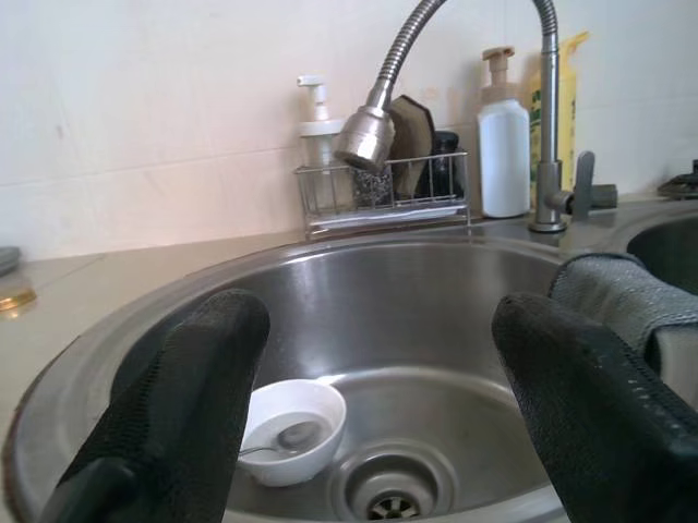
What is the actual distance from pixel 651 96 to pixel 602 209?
6.40 inches

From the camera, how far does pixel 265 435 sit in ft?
1.420

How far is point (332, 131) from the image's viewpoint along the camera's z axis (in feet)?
1.717

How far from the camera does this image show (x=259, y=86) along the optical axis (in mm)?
558

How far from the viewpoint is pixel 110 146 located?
1.920ft

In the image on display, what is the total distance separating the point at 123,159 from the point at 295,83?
251mm

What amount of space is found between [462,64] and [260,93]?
0.256 meters

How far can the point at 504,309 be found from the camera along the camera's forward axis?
101mm

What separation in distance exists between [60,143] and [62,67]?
0.314ft

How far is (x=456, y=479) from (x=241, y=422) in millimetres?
390

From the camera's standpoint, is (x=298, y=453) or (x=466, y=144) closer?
(x=298, y=453)

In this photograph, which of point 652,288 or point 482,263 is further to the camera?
point 482,263

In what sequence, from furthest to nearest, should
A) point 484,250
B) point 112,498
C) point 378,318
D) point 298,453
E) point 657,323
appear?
point 378,318
point 484,250
point 298,453
point 657,323
point 112,498

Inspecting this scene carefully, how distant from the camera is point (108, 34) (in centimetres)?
54.3

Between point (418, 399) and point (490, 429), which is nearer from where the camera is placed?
point (490, 429)

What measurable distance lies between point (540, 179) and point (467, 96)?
15.8 cm

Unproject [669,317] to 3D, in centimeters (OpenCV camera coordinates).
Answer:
(19.7, 3.6, 27.4)

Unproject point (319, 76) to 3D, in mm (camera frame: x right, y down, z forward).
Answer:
(-38, -211, 508)

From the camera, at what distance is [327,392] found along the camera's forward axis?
18.44 inches

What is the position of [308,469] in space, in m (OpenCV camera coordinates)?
(-0.040, 0.192, 0.406)

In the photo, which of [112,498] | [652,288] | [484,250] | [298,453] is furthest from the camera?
[484,250]

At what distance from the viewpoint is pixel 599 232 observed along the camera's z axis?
0.462m

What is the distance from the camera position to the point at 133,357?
0.328m
